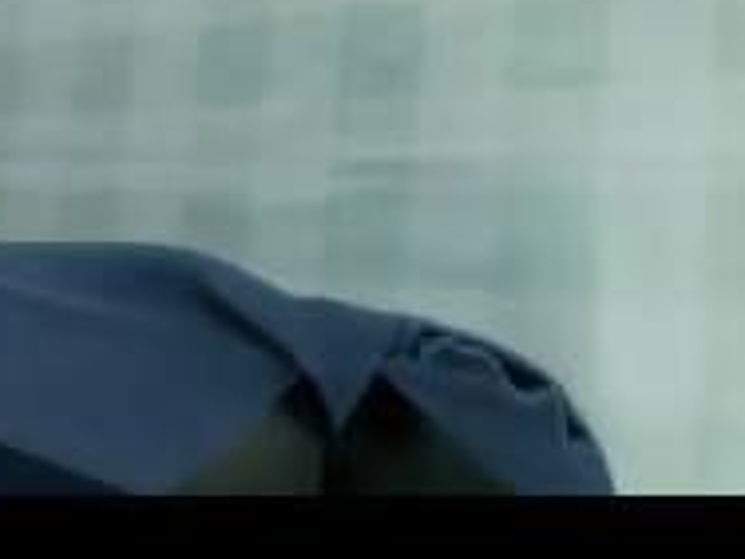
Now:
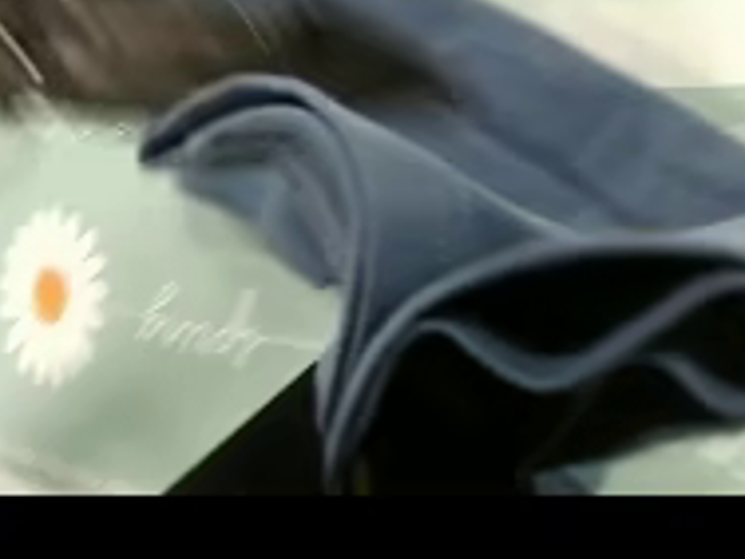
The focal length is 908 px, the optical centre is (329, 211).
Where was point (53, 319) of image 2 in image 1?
out of view
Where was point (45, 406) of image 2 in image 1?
out of view
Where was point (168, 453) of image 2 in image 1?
out of view
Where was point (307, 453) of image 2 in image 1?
on the gripper
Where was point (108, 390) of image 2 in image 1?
out of view
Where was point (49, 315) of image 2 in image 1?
out of view
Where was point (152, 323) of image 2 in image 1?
out of view
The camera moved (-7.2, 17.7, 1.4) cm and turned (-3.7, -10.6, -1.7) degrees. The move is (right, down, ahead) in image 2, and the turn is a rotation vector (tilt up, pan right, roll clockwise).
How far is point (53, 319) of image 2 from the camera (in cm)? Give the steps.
Same point in image 1: out of view, so can't triangulate
Depth ≈ 64.0 cm
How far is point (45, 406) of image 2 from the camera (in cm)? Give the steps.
Same point in image 1: out of view, so can't triangulate
Depth ≈ 63.9 cm
